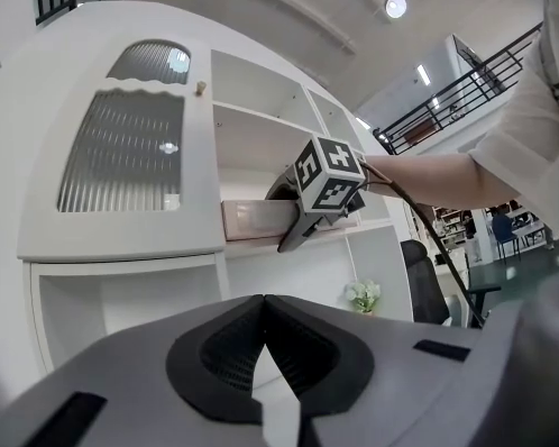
**Question:** What's the depth of the spot at 360,84 in this frame, in inches? Reply in plain English.
**Answer:** The depth of the spot at 360,84 is 147.5 inches.

**Question:** Please identify which of the spot at 134,204 and the spot at 313,116 is nearest the camera. Reply in plain English.
**Answer:** In the comparison between the spot at 134,204 and the spot at 313,116, the closer to the camera is the spot at 134,204.

**Question:** If I'm looking through this camera, how far away is the spot at 386,115, in inches? Reply in plain English.
**Answer:** From the viewpoint of this photo, the spot at 386,115 is 182.7 inches away.

**Question:** Which is closest to the camera between the spot at 133,299 and the spot at 327,282? Reply in plain English.
**Answer:** Checking the spot at 133,299 against the spot at 327,282, the one with less depth is the spot at 133,299.

**Question:** Work out how far the spot at 232,130 is from the camera's viewpoint. Report lengths in inches. Reply in plain English.
**Answer:** The spot at 232,130 lies at roughly 15.2 inches from the camera.

**Question:** Tell me how far it is between the spot at 134,204 and the spot at 327,282. Report lengths in inches. Reply in plain English.
**Answer:** Going straight from the spot at 134,204 to the spot at 327,282 covers 26.6 inches.

